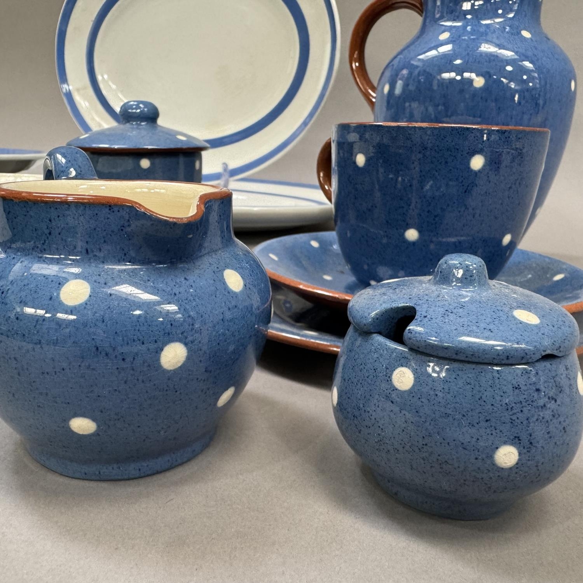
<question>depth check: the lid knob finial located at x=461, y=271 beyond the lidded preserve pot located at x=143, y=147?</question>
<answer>No</answer>
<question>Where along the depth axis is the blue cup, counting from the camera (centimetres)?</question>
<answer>I'd say 42.0 centimeters.</answer>
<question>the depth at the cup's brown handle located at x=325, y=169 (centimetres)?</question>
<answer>49.4 centimeters from the camera.</answer>
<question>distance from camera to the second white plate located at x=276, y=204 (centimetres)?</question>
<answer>Estimated at 62.9 centimeters.</answer>
